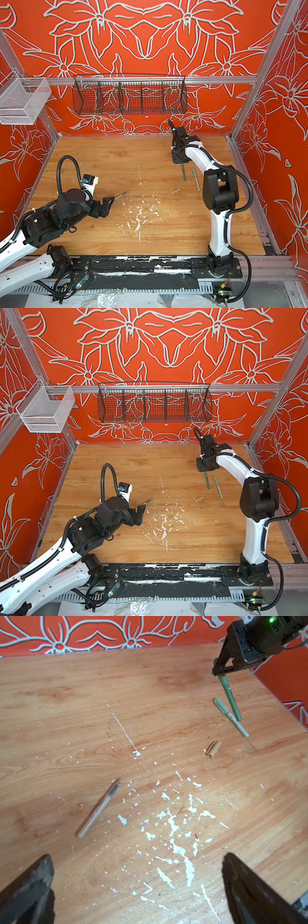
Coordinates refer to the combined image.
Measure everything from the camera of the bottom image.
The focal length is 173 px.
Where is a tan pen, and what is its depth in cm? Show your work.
Position in the image: (98, 808)
Endpoints: (78, 837), (119, 780)
Apparent size = √((119 - 78)² + (837 - 780)²) = 70 px
Actual size ≈ 12.1 cm
Depth = focal length · actual size / apparent size = 173 · 12.1 / 70 = 29.9 cm
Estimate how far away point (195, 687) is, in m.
0.54
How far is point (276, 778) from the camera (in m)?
0.42
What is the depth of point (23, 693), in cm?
41.5
